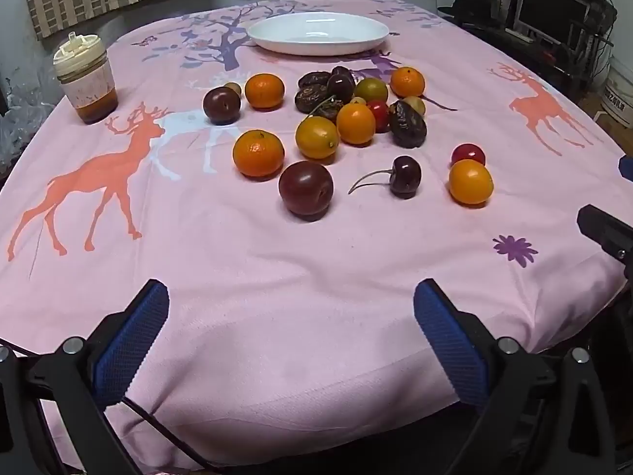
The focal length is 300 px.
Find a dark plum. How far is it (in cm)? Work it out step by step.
Position in the image: (305, 189)
Edge pixels: (279, 191), (333, 191)
Size in the image = 333 - 279 = 54 px
True size: about 3.8 cm
Depth = focal length * true size / size in the image = 300 * 3.8 / 54 = 21.1 cm
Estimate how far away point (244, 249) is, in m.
0.20
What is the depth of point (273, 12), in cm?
64.4
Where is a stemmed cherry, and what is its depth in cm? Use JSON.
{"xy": [406, 177], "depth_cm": 21.3}
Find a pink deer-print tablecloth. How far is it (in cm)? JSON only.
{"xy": [275, 277], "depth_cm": 17.5}
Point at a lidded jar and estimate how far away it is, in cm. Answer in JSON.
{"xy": [86, 82], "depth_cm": 31.4}
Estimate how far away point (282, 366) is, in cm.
13.1
